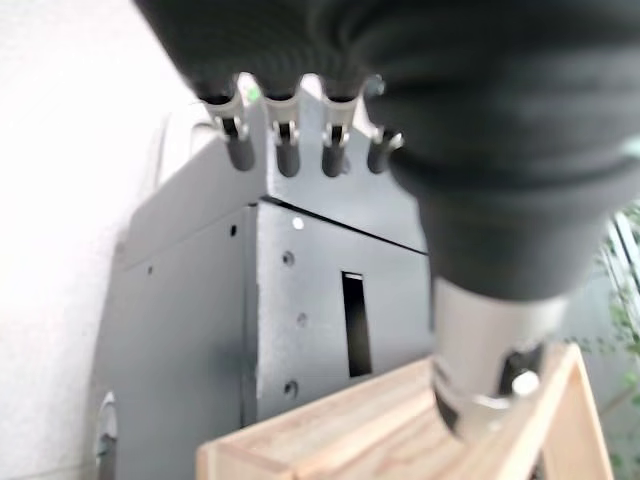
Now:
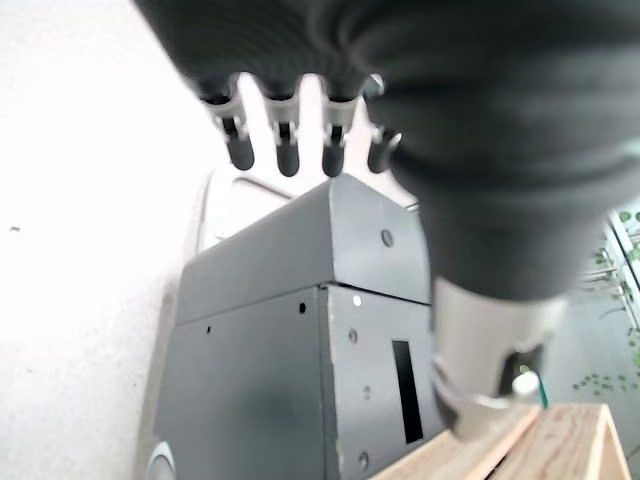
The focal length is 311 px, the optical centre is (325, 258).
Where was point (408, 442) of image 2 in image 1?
[352, 376]
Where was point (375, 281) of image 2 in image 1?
[323, 206]
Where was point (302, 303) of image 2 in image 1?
[234, 225]
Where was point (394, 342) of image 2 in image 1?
[343, 273]
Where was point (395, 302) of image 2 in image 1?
[348, 233]
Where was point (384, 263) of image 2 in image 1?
[337, 190]
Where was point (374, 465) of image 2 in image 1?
[305, 395]
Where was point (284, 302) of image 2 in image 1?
[218, 228]
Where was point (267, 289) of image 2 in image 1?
[203, 217]
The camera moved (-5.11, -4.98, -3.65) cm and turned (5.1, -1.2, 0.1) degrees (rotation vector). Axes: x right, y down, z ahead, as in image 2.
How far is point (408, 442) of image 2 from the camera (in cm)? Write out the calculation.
Same point in image 1: (352, 376)
Lens distortion: small
Without the rotation = (352, 376) rotated by (-5.1, 1.2, -0.1) degrees = (360, 409)
Disparity in x = 360 - 408 = -48 px
Pixels from centre = 360 - 325 = 35 px
Depth = (focal length × move right - pixels from centre × move ahead) / disparity = (311 × (-5.11) - 35 × (-3.65)) / (-48) = (-1589.21 - (-127.75)) / (-48) = -1461.46 / (-48) = 30.4 cm
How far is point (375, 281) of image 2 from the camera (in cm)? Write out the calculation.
Same point in image 1: (323, 206)
Lens distortion: small
Without the rotation = (323, 206) rotated by (-5.1, 1.2, -0.1) degrees = (329, 234)
Disparity in y = 234 - 281 = -47 px
Pixels from centre = 234 - 258 = -24 px
Depth = (focal length × move down - pixels from centre × move ahead) / disparity = (311 × (-4.98) - (-24) × (-3.65)) / (-47) = (-1548.78 - 87.6) / (-47) = -1636.38 / (-47) = 34.8 cm
